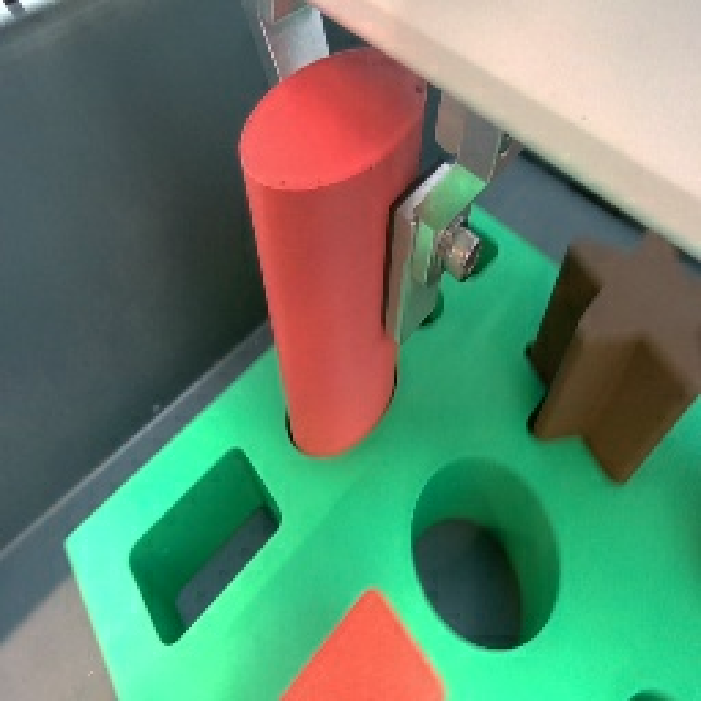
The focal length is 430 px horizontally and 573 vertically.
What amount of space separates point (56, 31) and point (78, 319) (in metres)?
0.10

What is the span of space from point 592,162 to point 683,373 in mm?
90

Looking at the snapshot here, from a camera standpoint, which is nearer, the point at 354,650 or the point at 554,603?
the point at 354,650

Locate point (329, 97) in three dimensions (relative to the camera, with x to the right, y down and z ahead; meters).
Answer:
(-0.003, -0.052, 0.116)

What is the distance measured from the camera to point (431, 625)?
144 mm

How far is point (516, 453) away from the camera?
0.17m

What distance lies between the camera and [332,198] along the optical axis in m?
0.10

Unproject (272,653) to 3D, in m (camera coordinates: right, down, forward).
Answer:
(-0.024, 0.077, 0.143)

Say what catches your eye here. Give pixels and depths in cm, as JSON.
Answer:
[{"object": "board", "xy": [193, 453], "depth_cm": 18.1}]

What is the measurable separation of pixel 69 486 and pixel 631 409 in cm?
26.5

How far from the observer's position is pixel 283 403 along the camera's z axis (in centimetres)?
18.9

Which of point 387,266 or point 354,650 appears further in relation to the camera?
point 387,266

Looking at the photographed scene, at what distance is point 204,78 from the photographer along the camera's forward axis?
21.6 cm

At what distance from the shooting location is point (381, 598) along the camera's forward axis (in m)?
0.10

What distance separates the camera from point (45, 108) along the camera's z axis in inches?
7.09

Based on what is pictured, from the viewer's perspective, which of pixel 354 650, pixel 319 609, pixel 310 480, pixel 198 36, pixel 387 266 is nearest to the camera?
pixel 354 650

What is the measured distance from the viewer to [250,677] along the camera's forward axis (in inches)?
5.53

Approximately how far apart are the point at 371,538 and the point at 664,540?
0.10m
